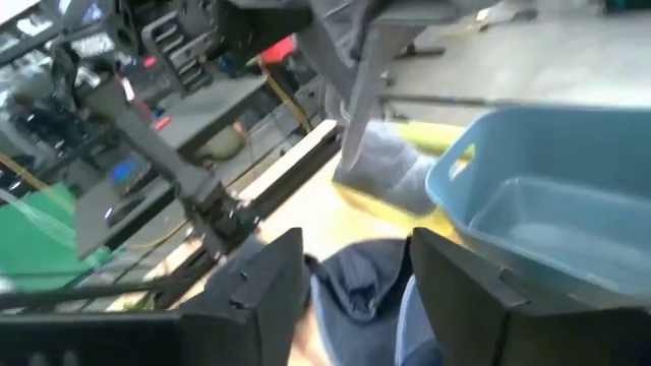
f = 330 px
**Question:** Measured only along the gripper's pointing direction, how far away from the fingertips is the blue bin located at 549,204, in mm?
**Answer:** 303

**Question:** how far left-right is the blue bin located at 549,204 relative to the hand
I need it in mm.
**Answer:** right: 278

